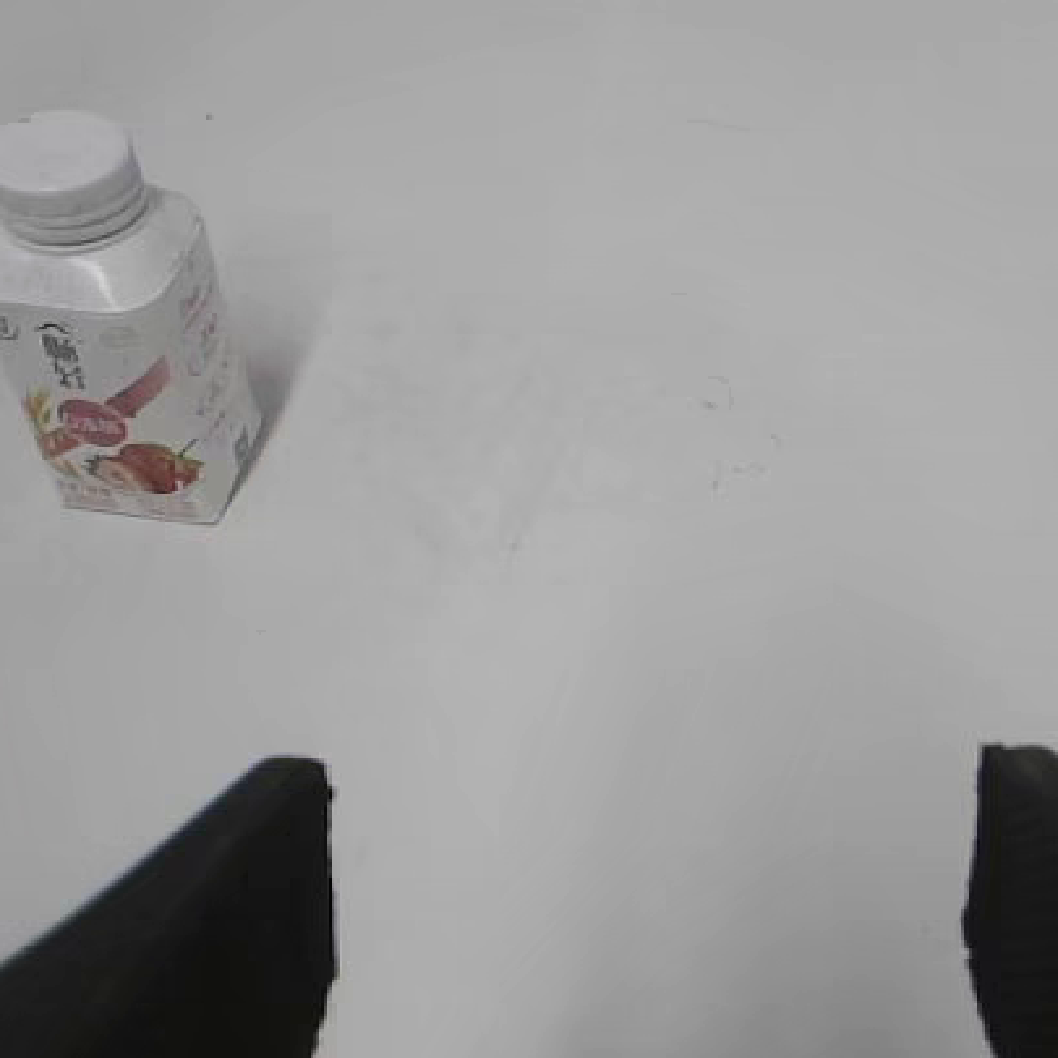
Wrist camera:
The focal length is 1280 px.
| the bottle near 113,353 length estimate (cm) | 12.9 |
